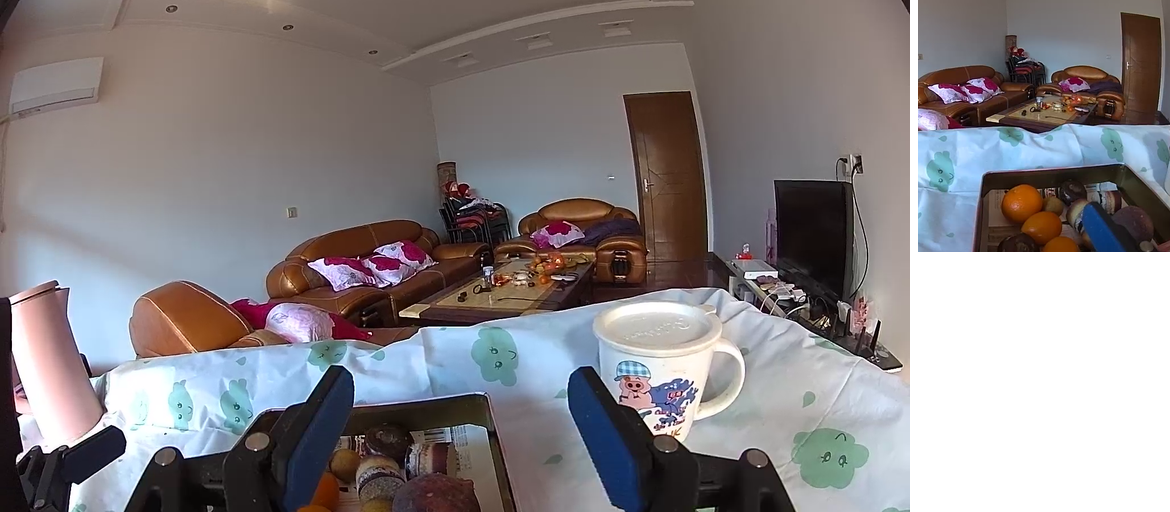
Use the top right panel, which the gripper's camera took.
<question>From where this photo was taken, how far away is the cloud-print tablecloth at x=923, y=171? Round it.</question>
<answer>Roughly 0.26 m from the viewpoint.</answer>
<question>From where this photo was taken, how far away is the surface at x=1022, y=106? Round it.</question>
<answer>Roughly 2.10 m from the viewpoint.</answer>
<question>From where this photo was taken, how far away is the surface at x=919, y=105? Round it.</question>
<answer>Roughly 2.07 m from the viewpoint.</answer>
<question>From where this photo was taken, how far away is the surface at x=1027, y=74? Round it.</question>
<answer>Roughly 4.02 m from the viewpoint.</answer>
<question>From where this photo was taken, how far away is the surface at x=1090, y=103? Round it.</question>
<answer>Roughly 2.39 m from the viewpoint.</answer>
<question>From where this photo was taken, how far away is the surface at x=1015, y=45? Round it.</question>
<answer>Roughly 4.46 m from the viewpoint.</answer>
